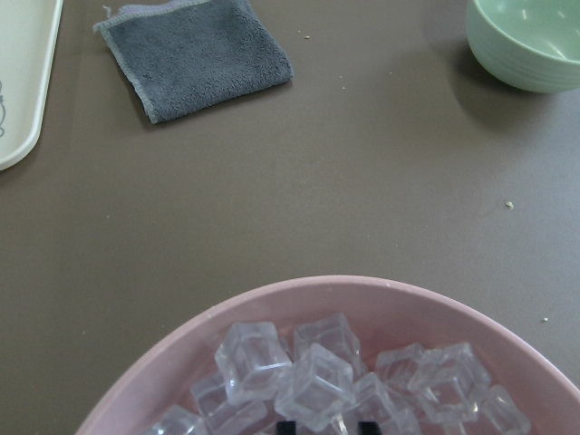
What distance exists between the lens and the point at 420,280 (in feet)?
0.89

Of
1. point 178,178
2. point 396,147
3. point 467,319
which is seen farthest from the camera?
point 396,147

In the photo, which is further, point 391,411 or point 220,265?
point 220,265

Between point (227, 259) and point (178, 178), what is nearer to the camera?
point (227, 259)

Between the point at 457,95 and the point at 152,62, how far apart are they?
25.2 centimetres

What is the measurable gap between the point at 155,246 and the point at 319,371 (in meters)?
0.15

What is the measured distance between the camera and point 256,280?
0.27 meters

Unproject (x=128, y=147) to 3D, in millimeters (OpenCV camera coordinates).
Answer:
(-120, -51, 308)

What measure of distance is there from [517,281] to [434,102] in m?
0.16

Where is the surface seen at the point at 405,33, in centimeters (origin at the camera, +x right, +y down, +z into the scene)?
(10.6, -16.9, 38.7)

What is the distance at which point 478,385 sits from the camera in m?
0.17

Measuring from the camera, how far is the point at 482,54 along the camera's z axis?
335mm

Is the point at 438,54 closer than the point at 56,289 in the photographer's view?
No

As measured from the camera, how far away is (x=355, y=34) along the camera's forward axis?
0.38 meters

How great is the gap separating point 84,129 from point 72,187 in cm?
5.1

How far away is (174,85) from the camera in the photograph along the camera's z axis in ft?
1.07

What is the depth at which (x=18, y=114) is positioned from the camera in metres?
0.31

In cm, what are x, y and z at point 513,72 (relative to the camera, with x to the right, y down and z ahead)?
(17.2, -11.1, 32.4)

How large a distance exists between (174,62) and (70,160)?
0.11 m

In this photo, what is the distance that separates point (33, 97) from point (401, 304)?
0.31m

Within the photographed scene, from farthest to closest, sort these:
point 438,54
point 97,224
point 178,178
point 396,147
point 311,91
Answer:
point 438,54
point 311,91
point 396,147
point 178,178
point 97,224

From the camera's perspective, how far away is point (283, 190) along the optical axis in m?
0.30

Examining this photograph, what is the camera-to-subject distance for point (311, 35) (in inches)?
14.92
